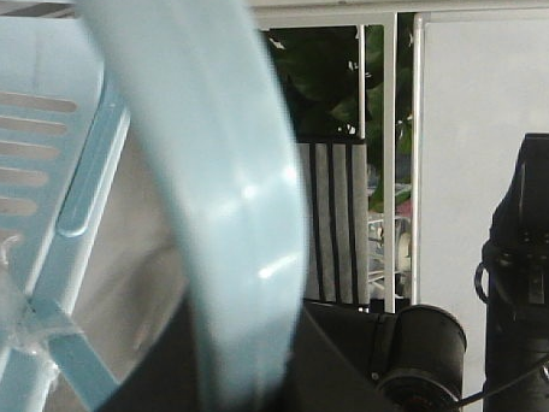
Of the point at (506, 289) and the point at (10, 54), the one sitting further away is the point at (506, 289).
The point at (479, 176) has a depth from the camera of 1129 millimeters.
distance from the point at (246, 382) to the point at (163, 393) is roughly 13 millimeters
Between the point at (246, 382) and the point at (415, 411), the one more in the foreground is the point at (246, 382).
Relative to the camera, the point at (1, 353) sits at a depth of 215 millimeters.
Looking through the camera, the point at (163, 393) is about 79 millimeters away.
